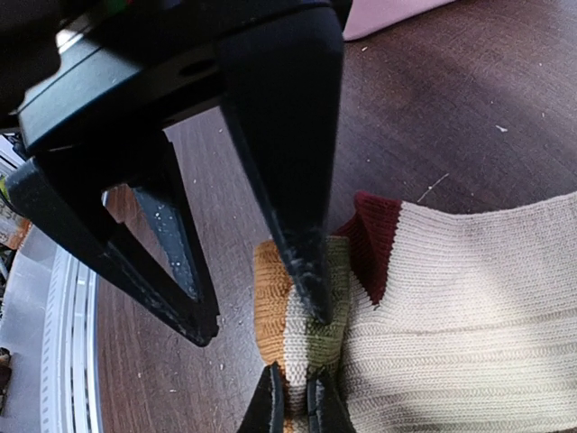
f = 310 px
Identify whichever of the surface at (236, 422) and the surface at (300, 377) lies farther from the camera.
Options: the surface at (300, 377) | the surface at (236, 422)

the surface at (236, 422)

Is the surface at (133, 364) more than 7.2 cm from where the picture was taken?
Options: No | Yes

Yes

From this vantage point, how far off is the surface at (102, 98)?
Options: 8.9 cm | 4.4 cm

4.4 cm

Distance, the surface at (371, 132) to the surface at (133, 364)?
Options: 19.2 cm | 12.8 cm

19.2 cm

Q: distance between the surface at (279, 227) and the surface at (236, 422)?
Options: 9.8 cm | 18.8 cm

9.8 cm

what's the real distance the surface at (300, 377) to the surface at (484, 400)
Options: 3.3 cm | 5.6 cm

5.6 cm

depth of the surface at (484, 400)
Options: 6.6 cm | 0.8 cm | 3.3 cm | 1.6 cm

6.6 cm

